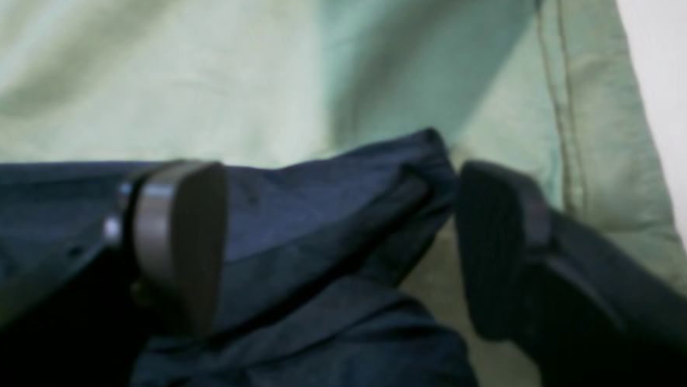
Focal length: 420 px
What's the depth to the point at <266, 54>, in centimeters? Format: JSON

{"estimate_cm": 25.1}

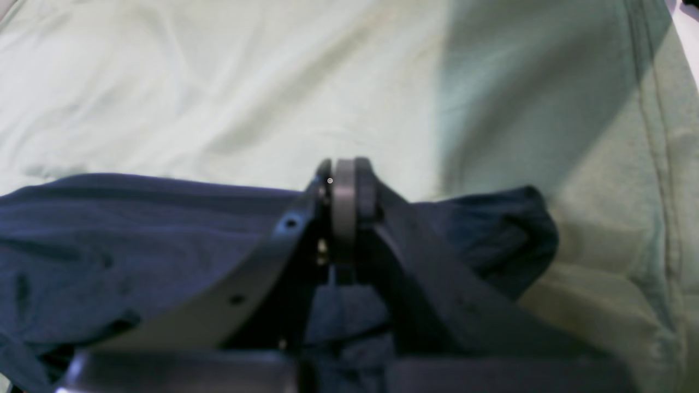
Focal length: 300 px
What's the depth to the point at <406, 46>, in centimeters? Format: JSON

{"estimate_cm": 24.7}

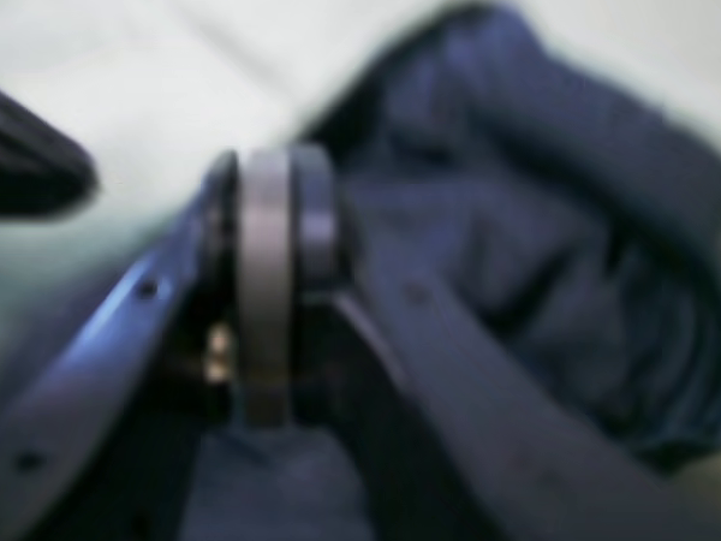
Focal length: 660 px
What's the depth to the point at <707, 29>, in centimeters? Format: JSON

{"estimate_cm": 25.1}

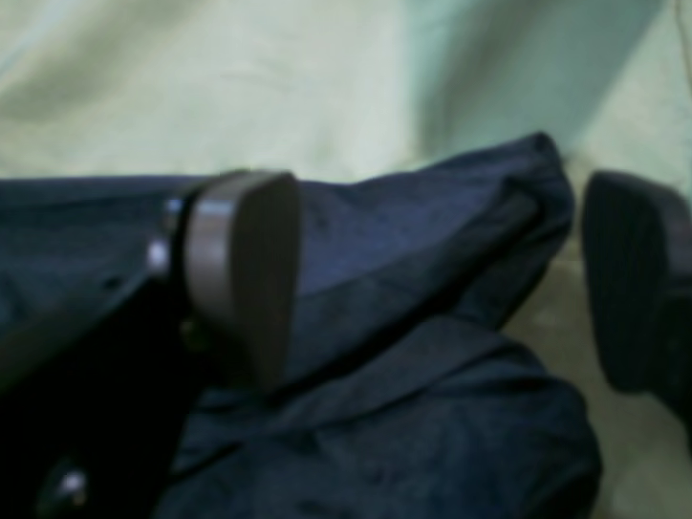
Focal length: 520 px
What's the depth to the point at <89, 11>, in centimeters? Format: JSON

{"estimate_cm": 27.1}

